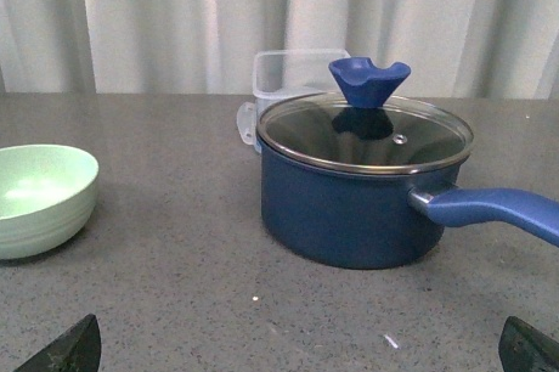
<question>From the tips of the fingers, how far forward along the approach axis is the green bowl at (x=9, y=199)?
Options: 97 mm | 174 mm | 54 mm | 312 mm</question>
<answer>312 mm</answer>
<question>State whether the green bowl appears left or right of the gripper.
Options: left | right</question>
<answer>left</answer>
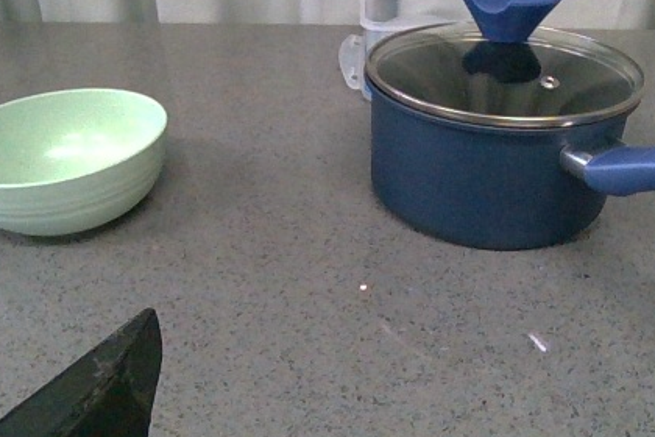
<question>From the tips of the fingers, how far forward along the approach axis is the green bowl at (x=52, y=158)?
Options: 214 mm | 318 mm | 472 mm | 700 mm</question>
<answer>318 mm</answer>
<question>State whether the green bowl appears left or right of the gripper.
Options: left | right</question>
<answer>left</answer>
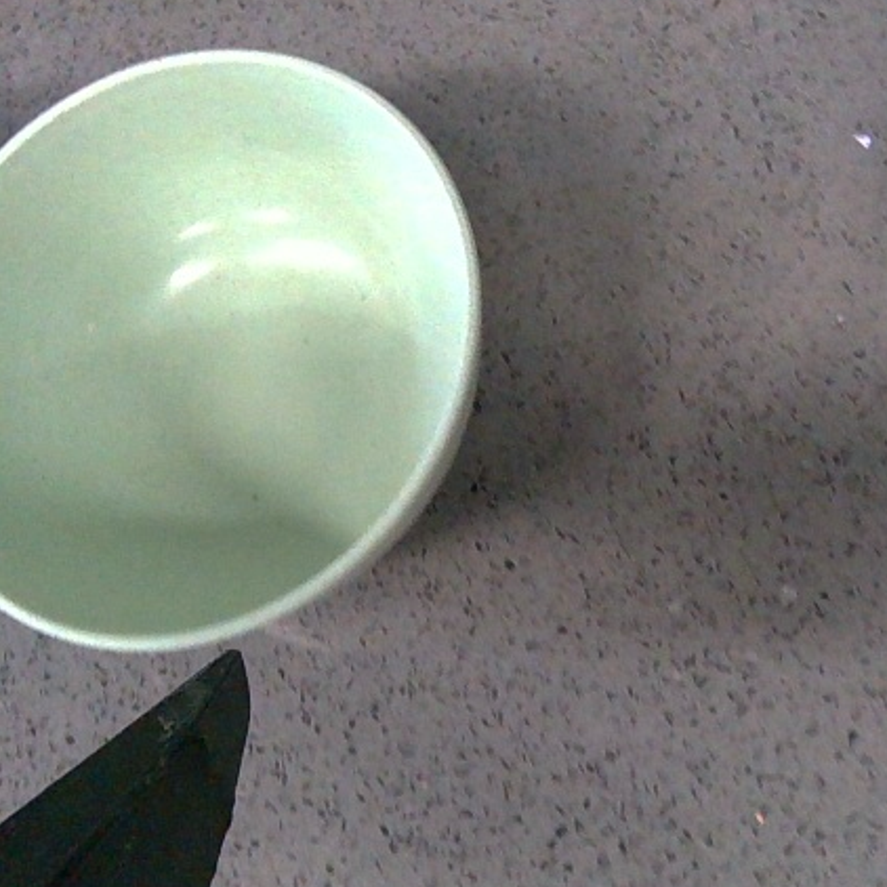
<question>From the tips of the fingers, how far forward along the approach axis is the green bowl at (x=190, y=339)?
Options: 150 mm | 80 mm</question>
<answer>150 mm</answer>
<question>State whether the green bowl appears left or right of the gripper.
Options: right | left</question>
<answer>left</answer>
